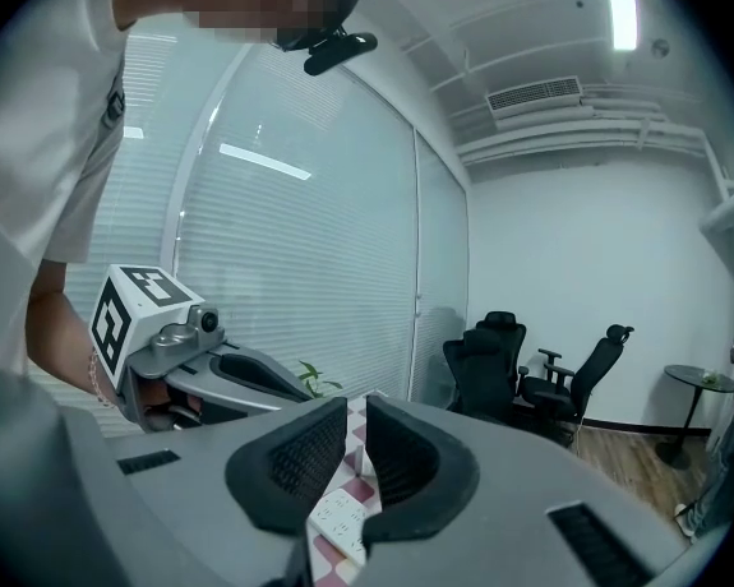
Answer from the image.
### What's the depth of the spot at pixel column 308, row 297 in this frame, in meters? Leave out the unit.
0.640

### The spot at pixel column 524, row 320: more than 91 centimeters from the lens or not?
yes

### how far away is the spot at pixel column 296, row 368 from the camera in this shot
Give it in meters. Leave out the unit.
0.604

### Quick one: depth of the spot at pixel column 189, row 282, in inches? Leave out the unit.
15.2

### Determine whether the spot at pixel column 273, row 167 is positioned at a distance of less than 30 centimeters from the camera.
no

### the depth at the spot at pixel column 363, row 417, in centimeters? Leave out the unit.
56.7

